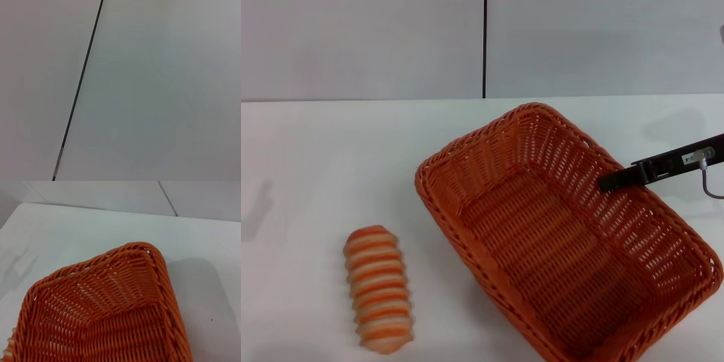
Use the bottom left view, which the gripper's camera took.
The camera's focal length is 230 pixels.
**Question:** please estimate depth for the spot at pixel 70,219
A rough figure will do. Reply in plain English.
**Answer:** The depth of the spot at pixel 70,219 is 53 centimetres.

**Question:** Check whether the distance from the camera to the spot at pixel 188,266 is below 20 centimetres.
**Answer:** No

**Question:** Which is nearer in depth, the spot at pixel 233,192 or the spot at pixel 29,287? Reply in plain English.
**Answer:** The nearer to the camera, of the spot at pixel 233,192 and the spot at pixel 29,287, is the spot at pixel 233,192.

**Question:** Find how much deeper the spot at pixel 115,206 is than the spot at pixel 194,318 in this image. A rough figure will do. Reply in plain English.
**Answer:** In this image, the spot at pixel 115,206 is behind the spot at pixel 194,318 by roughly 16 centimetres.

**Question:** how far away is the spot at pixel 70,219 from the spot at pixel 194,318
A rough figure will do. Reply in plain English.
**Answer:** The 3D distance between the spot at pixel 194,318 and the spot at pixel 70,219 comes to 37 centimetres.

